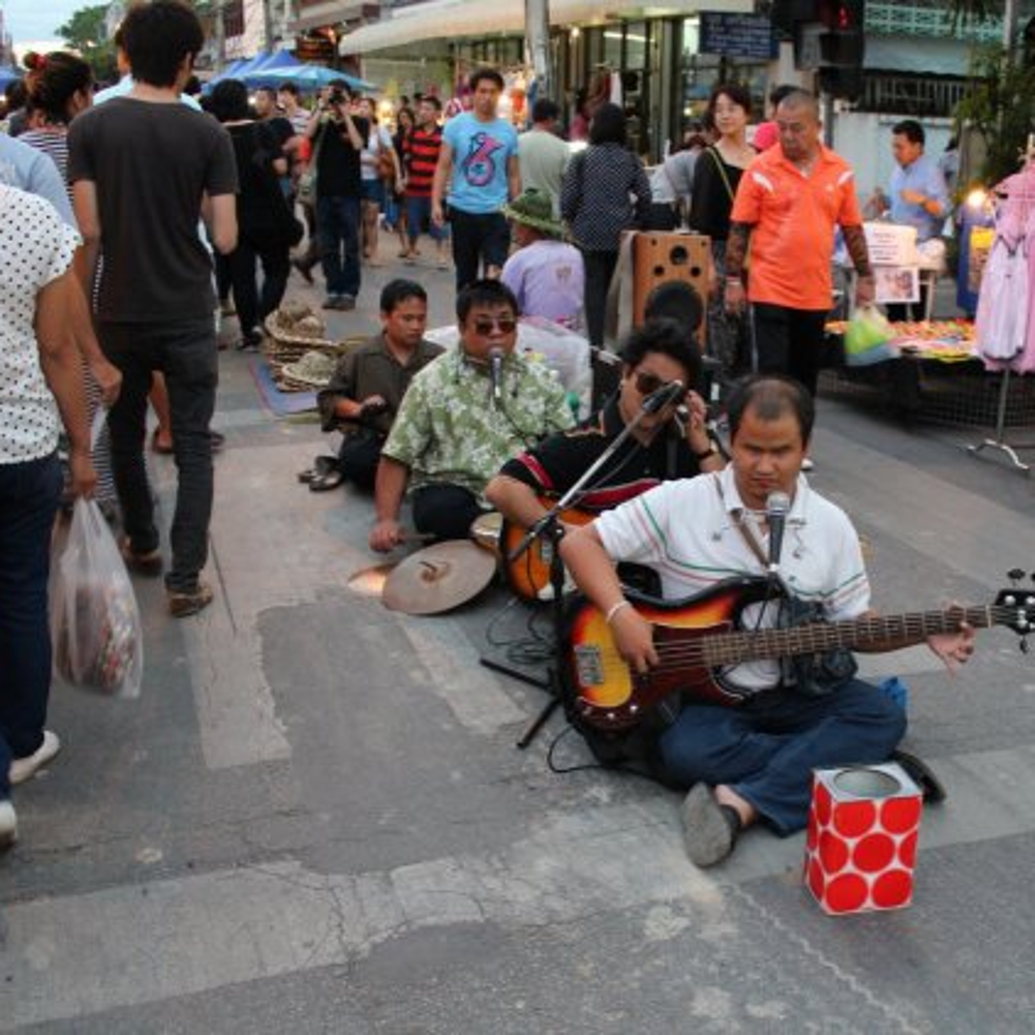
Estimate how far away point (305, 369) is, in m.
8.414
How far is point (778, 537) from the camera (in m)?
3.391
